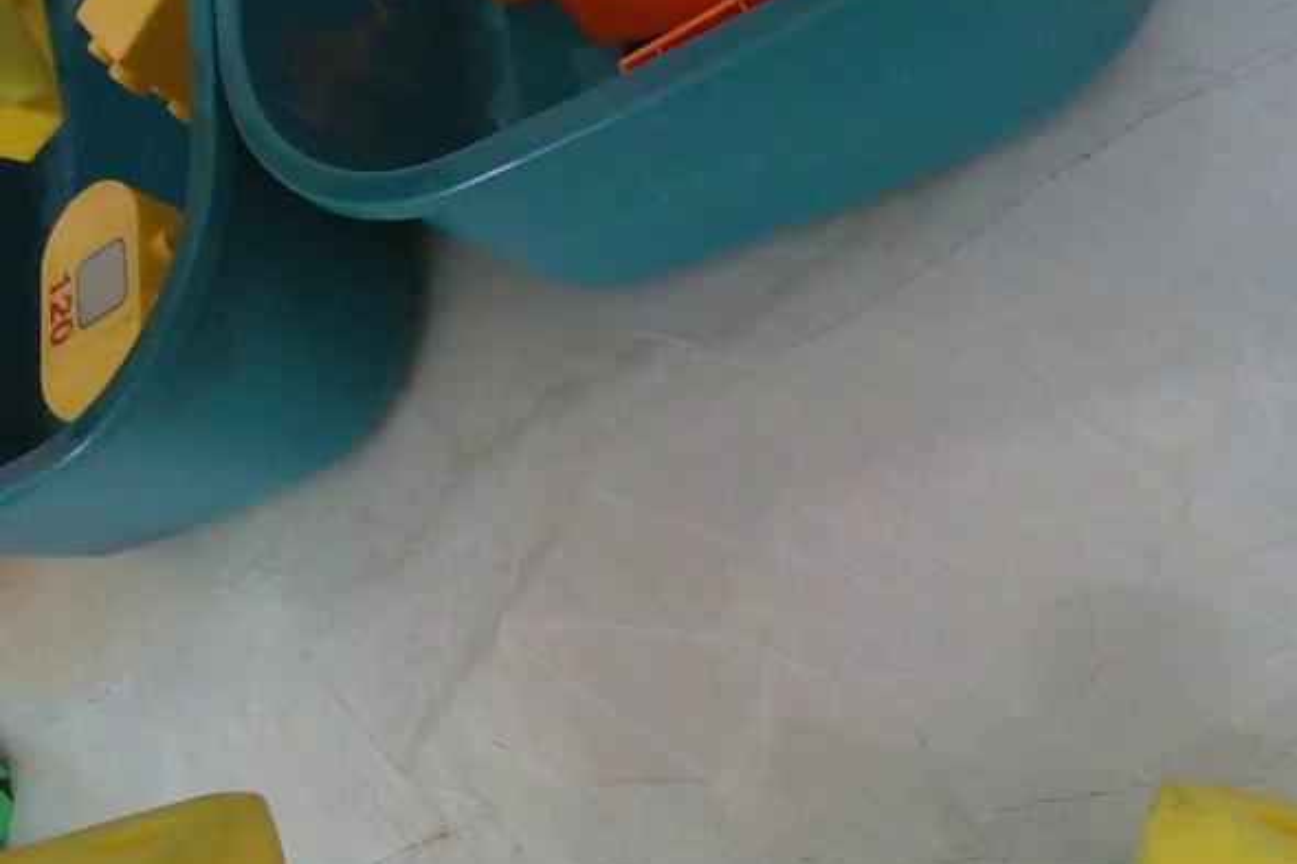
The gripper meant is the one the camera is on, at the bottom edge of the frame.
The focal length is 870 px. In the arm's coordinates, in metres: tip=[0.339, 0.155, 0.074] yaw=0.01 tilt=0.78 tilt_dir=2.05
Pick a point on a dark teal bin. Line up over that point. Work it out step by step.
Dark teal bin: pixel (398, 97)
Spot straight below the gripper: (856, 781)
Gap right in the picture: about -0.078 m
Gap up in the picture: about 0.135 m
Picture right, in the arm's axes = (cos(yaw), sin(yaw)) = (cos(0.01), sin(0.01)) = (1.000, 0.010)
Picture up, in the arm's axes = (-sin(yaw), cos(yaw)) = (-0.010, 1.000)
Move = gap right * picture right + gap up * picture up = -0.078 * (1.000, 0.010) + 0.135 * (-0.010, 1.000) = (-0.079, 0.134) m
Target = tip + move = (0.339, 0.155) + (-0.079, 0.134) = (0.260, 0.289) m
Distance to move = sqrt((-0.079)^2 + 0.134^2) = 0.156 m
Lined up already (within 0.02 m)? 0.156 >= 0.02, so no
